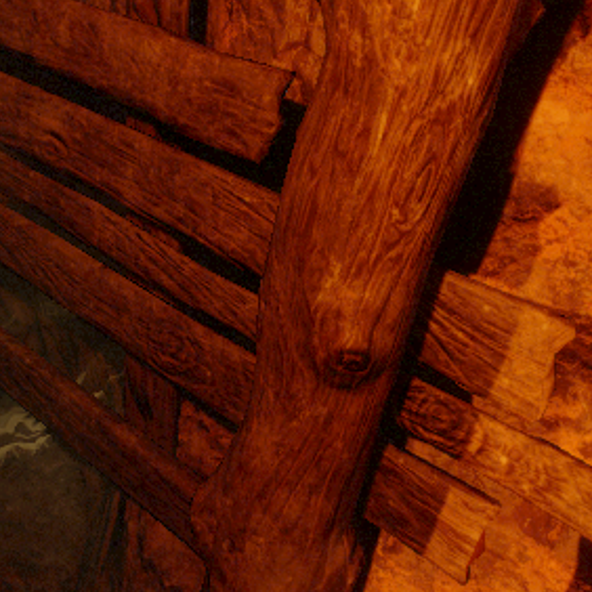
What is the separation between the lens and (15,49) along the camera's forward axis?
86.3 inches

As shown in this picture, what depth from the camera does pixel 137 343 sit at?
87.0 inches

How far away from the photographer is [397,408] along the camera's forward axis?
5.56ft

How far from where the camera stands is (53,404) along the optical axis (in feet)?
8.39

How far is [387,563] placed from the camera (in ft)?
7.32

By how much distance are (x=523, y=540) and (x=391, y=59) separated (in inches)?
62.5

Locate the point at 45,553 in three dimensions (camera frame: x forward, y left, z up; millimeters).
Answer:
(3167, 1155, -1172)

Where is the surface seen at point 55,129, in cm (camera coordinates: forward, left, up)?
(219, 80, 56)

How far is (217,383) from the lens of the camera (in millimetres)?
2037

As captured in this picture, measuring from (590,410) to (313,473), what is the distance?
86cm

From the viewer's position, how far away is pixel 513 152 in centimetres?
170

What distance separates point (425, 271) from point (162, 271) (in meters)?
0.98

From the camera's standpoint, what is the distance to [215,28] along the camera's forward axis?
2047 mm

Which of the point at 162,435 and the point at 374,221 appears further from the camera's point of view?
the point at 162,435

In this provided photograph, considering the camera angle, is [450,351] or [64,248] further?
[64,248]

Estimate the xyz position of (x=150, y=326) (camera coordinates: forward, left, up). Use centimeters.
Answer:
(215, 47, -9)

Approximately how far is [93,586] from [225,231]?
1665 mm

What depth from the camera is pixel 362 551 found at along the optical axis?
70.4 inches

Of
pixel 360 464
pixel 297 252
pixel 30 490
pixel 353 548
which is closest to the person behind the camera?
pixel 297 252

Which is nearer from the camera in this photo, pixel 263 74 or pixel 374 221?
pixel 374 221

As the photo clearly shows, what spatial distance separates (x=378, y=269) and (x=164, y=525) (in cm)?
146

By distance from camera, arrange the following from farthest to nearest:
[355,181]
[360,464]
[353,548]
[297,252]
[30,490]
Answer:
[30,490]
[353,548]
[360,464]
[297,252]
[355,181]

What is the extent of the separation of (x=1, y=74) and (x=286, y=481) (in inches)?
68.1
